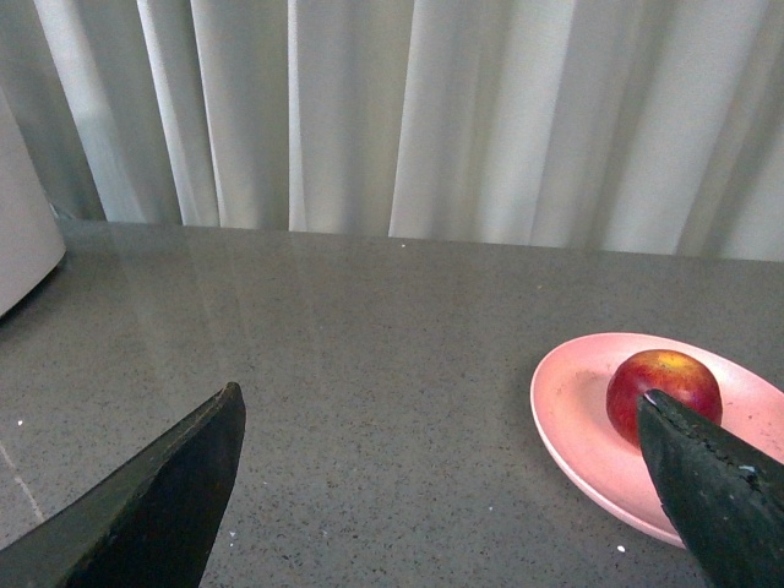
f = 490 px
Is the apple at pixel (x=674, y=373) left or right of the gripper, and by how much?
20.4 cm to the right.
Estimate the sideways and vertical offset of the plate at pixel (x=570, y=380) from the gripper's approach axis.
15.9 cm to the right / 22.2 cm down.
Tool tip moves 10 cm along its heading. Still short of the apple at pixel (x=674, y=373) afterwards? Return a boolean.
True
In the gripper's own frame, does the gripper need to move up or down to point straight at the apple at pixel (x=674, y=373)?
Down.
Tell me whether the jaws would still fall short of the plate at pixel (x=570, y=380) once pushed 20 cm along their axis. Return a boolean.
True
